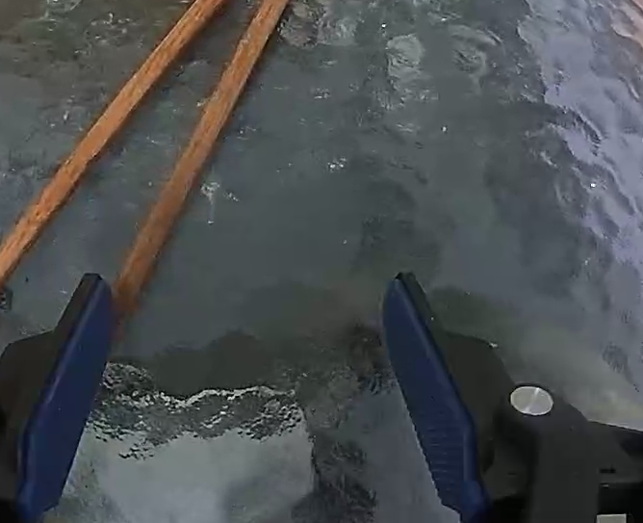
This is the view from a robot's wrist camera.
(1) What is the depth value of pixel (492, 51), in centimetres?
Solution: 18.4cm
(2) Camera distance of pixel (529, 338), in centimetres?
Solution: 14.7cm
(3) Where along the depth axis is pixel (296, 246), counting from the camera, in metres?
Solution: 0.148m
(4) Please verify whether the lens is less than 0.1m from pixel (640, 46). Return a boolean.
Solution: False
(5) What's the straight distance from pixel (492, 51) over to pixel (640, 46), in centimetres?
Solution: 7.1cm
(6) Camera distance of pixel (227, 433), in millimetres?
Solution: 128mm
